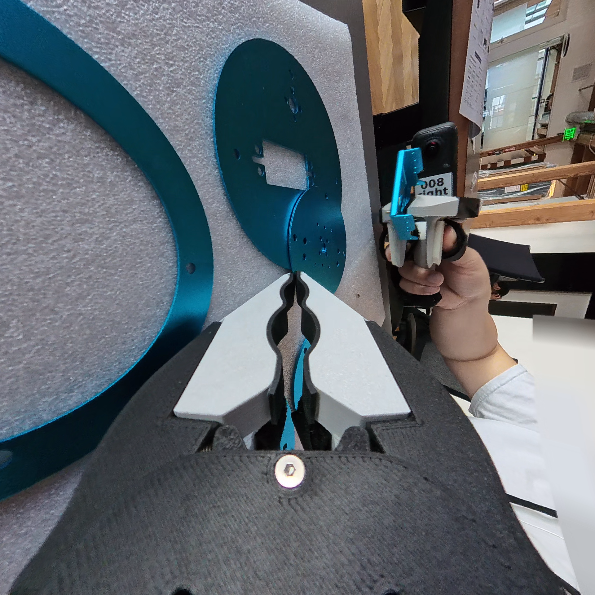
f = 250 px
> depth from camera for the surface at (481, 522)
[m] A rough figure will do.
Roughly 0.05 meters
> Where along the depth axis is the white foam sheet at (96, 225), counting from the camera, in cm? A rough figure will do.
Roughly 7 centimeters
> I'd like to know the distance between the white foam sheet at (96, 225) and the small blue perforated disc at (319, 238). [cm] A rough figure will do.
Roughly 13 centimeters
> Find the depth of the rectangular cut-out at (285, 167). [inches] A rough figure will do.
Roughly 6 inches
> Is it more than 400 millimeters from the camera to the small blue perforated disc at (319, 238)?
Nope
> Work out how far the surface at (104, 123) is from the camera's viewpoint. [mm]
Roughly 73 millimeters
